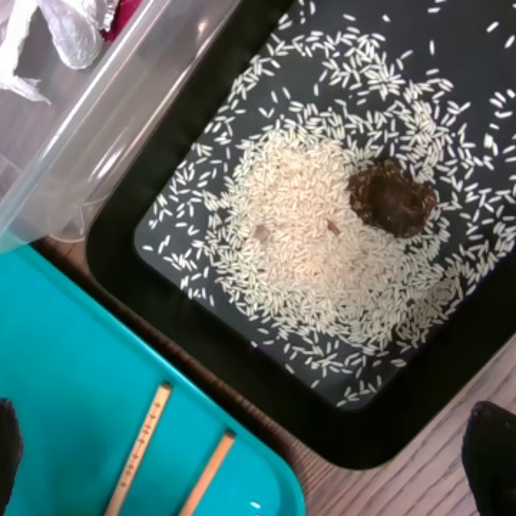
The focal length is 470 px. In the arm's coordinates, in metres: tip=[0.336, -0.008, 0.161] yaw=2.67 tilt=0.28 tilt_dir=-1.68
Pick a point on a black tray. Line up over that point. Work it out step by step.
Black tray: at (356, 437)
Going straight down, the gripper lands at: (271, 270)
Gap right in the picture ≈ 0.049 m
Gap up in the picture ≈ -0.093 m
Picture right, in the arm's axes = (cos(yaw), sin(yaw)) = (cos(2.67), sin(2.67)) = (-0.891, 0.454)
Picture up, in the arm's axes = (-sin(yaw), cos(yaw)) = (-0.454, -0.891)
Move = gap right × picture right + gap up × picture up = 0.049 × (-0.891, 0.454) + (-0.093) × (-0.454, -0.891) = (-0.001, 0.105) m
Goal = tip + move = (0.336, -0.008) + (-0.001, 0.105) = (0.335, 0.097) m
Distance to move = √((-0.001)² + 0.105²) = 0.105 m
Lined up before moving (within 0.02 m)? 0.105 ≥ 0.02, so no
